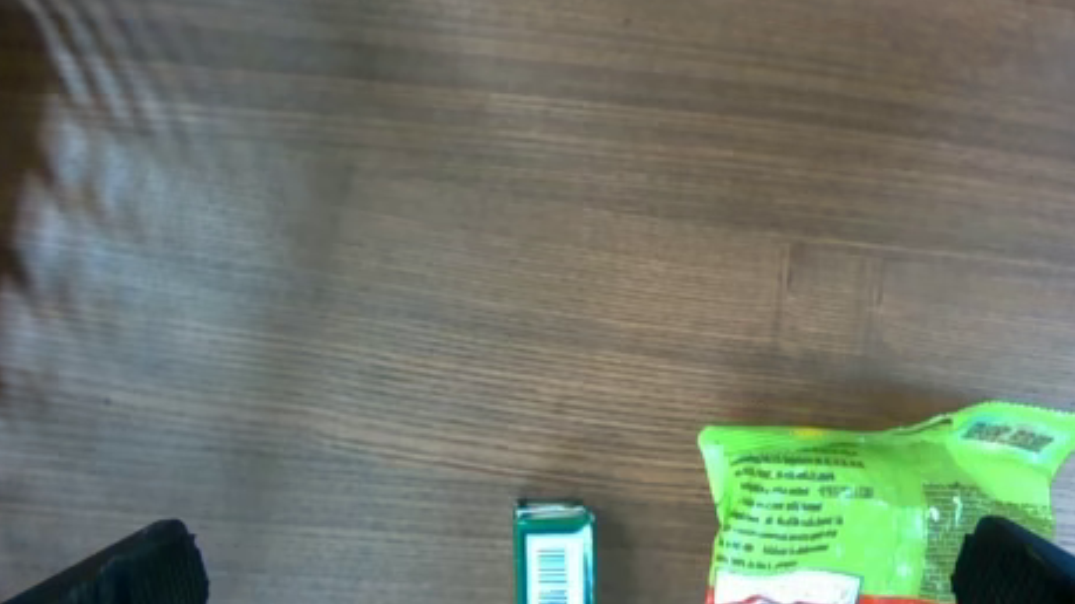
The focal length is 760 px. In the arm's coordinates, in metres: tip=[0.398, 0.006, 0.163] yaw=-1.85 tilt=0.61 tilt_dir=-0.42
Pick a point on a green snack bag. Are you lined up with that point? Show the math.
Green snack bag: pixel (851, 509)
Spot straight below the gripper: (534, 458)
Error right in the image ≈ 0.099 m
Error up in the image ≈ -0.013 m
Image right, in the arm's axes = (cos(yaw), sin(yaw)) = (cos(-1.85), sin(-1.85)) = (-0.276, -0.961)
Image up, in the arm's axes = (-sin(yaw), cos(yaw)) = (0.961, -0.276)
Move = error right × image right + error up × image up = 0.099 × (-0.276, -0.961) + (-0.013) × (0.961, -0.276) = (-0.040, -0.092) m
New position = tip + move = (0.398, 0.006) + (-0.040, -0.092) = (0.358, -0.086) m
Distance to move = √((-0.040)² + (-0.092)²) = 0.100 m
Lined up (within 0.02 m)? 0.100 ≥ 0.02, so no
